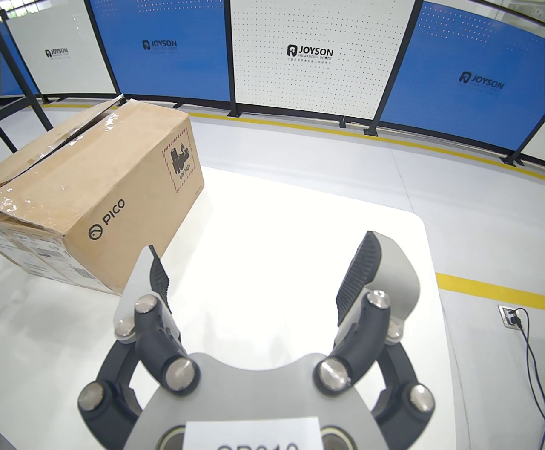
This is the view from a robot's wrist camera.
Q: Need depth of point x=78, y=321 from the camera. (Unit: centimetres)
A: 30.3 centimetres from the camera.
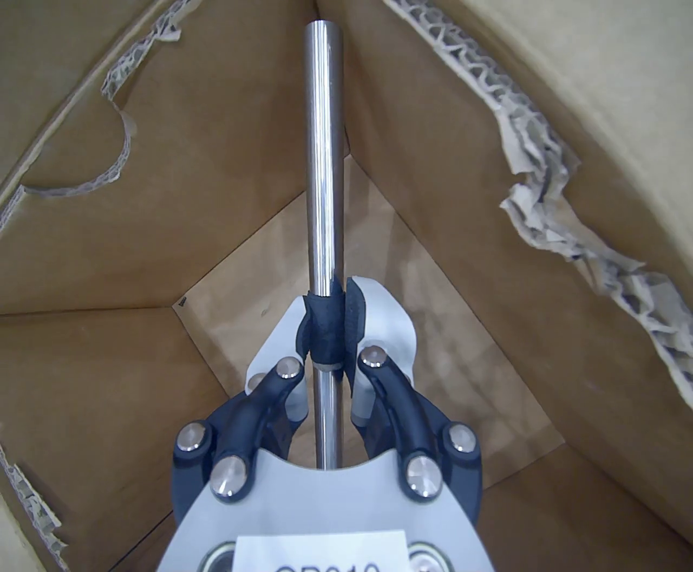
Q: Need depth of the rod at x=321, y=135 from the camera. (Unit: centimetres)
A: 10.4 centimetres from the camera.
